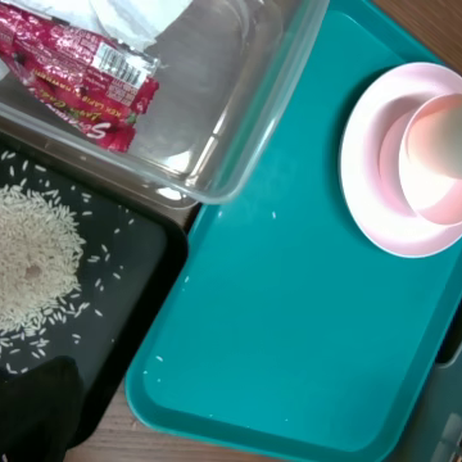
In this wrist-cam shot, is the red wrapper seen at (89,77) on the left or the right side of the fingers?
left

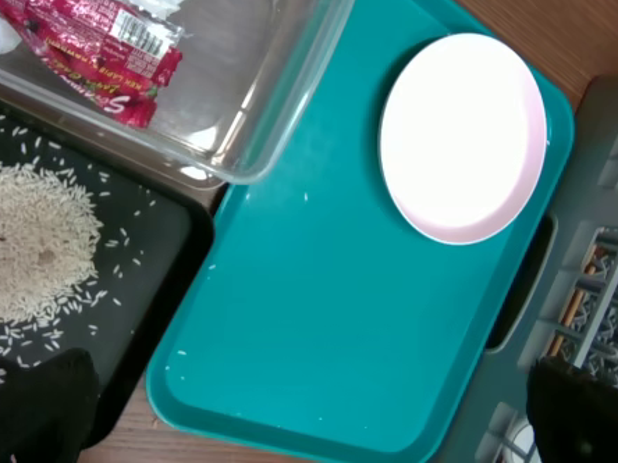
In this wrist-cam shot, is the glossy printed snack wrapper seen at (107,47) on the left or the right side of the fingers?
left

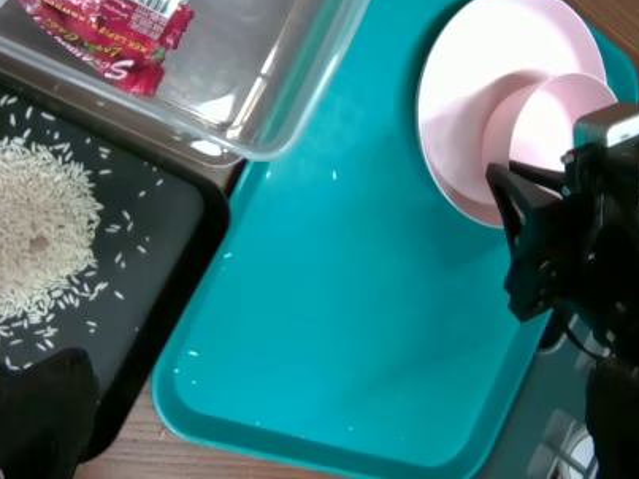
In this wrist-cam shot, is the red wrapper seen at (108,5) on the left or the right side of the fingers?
left

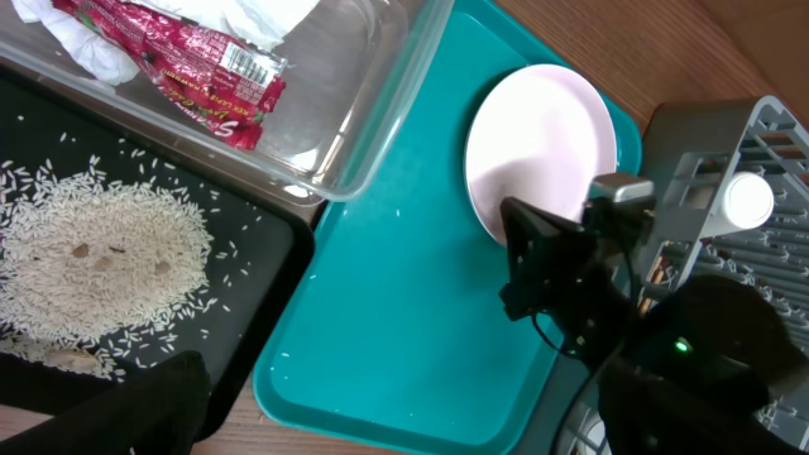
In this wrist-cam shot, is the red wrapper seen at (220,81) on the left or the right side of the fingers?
left

